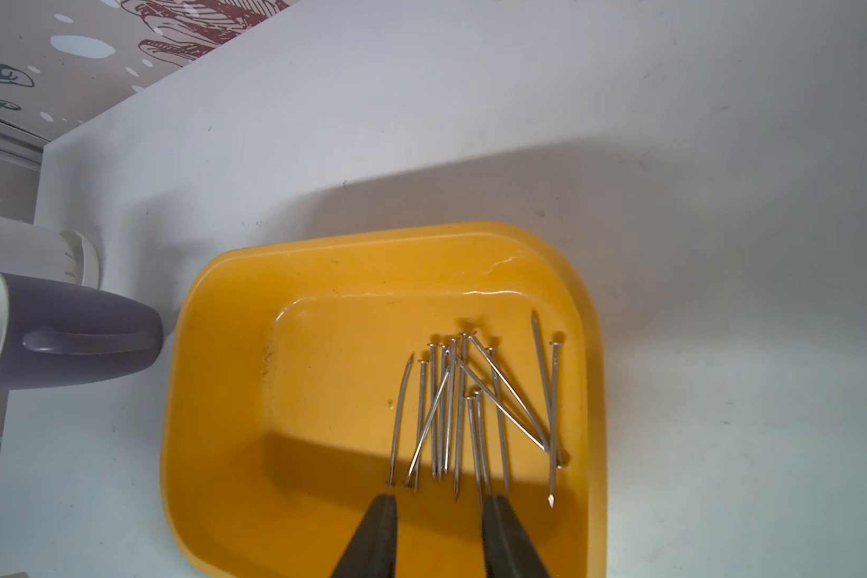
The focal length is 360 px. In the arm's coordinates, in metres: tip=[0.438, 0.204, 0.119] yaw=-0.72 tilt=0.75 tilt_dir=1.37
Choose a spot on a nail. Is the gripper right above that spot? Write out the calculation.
Nail: pixel (405, 377)
Spot straight below the gripper: (520, 445)
Offset right in the image ≈ -0.069 m
Offset up in the image ≈ 0.032 m
Image right, in the arm's axes = (cos(yaw), sin(yaw)) = (cos(-0.72), sin(-0.72)) = (0.752, -0.659)
Image up, in the arm's axes = (-sin(yaw), cos(yaw)) = (0.659, 0.752)
Move = offset right * image right + offset up * image up = -0.069 * (0.752, -0.659) + 0.032 * (0.659, 0.752) = (-0.031, 0.070) m
New position = tip + move = (0.438, 0.204) + (-0.031, 0.070) = (0.407, 0.274) m
Length of the move = sqrt((-0.031)^2 + 0.070^2) = 0.077 m
Lined up (within 0.02 m)? 0.077 >= 0.02, so no
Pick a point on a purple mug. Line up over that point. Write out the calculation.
Purple mug: pixel (49, 333)
Spot straight below the gripper: (520, 445)
Offset right in the image ≈ -0.312 m
Offset up in the image ≈ 0.057 m
Image right, in the arm's axes = (cos(yaw), sin(yaw)) = (cos(-0.72), sin(-0.72)) = (0.752, -0.659)
Image up, in the arm's axes = (-sin(yaw), cos(yaw)) = (0.659, 0.752)
Move = offset right * image right + offset up * image up = -0.312 * (0.752, -0.659) + 0.057 * (0.659, 0.752) = (-0.197, 0.248) m
New position = tip + move = (0.438, 0.204) + (-0.197, 0.248) = (0.241, 0.452) m
Length of the move = sqrt((-0.197)^2 + 0.248^2) = 0.317 m
Lined up before the move (within 0.02 m)? 0.317 >= 0.02, so no
